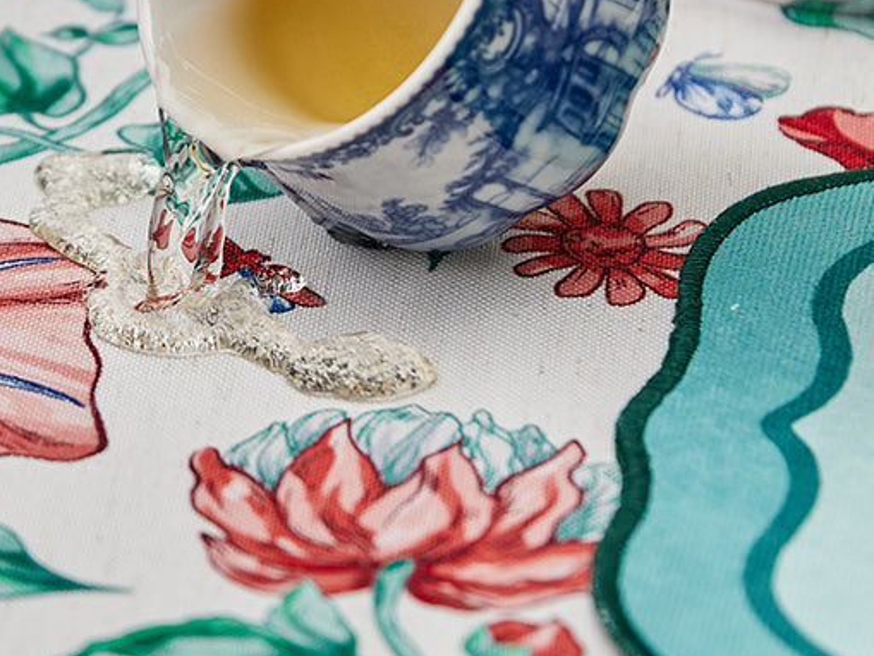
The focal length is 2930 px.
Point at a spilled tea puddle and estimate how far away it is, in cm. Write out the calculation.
Position in the image: (201, 297)
Edge pixels: (40, 205), (394, 397)
Apparent size = sqrt((394 - 40)**2 + (397 - 205)**2) = 403 px
Real size ~ 6.8 cm
Distance = focal length * real size / apparent size = 2930 * 6.8 / 403 = 49.4 cm
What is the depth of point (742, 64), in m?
0.56
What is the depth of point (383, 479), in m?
0.46
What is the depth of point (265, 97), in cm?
50.0
